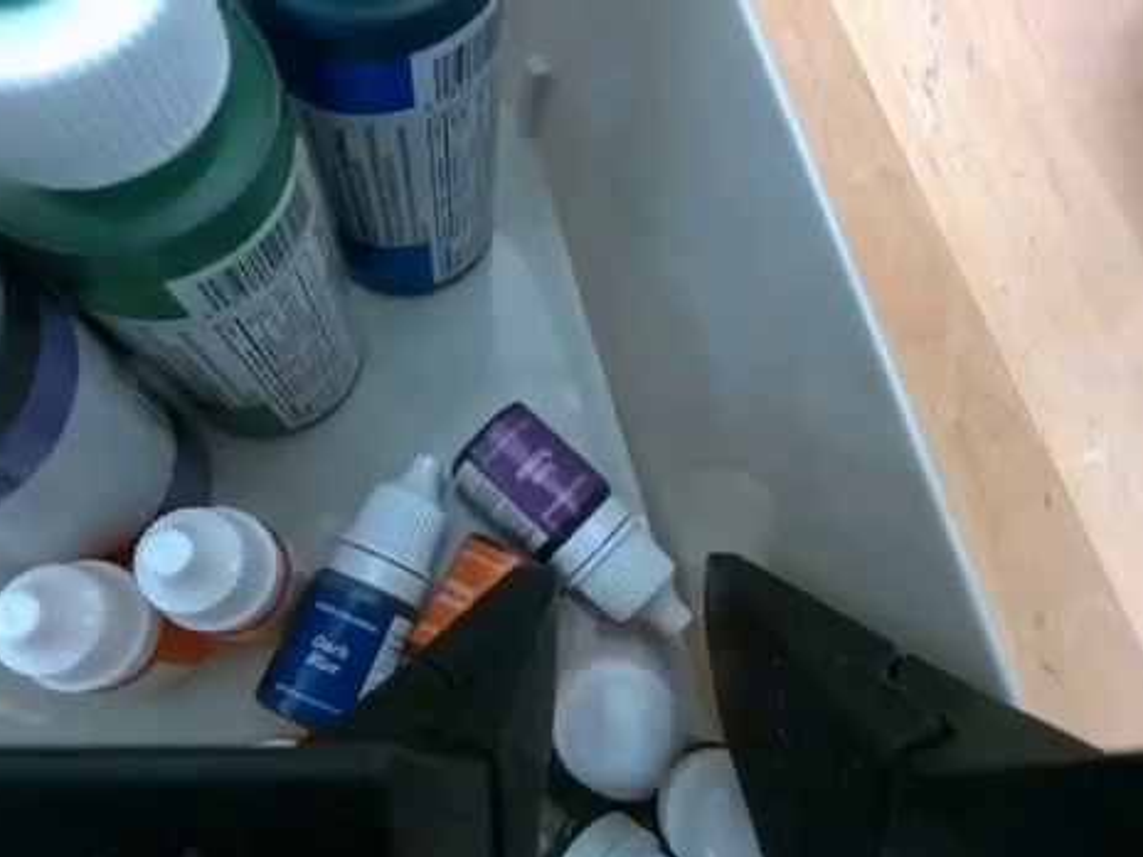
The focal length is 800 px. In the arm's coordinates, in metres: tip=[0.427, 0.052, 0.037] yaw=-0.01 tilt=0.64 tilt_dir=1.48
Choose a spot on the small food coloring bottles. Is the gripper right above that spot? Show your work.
Small food coloring bottles: at (545, 486)
Where the gripper would land: (615, 595)
Gap right in the picture ≈ -0.011 m
Gap up in the picture ≈ 0.017 m
Picture right, in the arm's axes = (cos(yaw), sin(yaw)) = (cos(-0.01), sin(-0.01)) = (1.000, -0.010)
Picture up, in the arm's axes = (-sin(yaw), cos(yaw)) = (0.010, 1.000)
Move = gap right * picture right + gap up * picture up = -0.011 * (1.000, -0.010) + 0.017 * (0.010, 1.000) = (-0.011, 0.017) m
Target = tip + move = (0.427, 0.052) + (-0.011, 0.017) = (0.416, 0.069) m
Length of the move = sqrt((-0.011)^2 + 0.017^2) = 0.02025 m
Lined up (within 0.02 m)? 0.02025 >= 0.02, so no
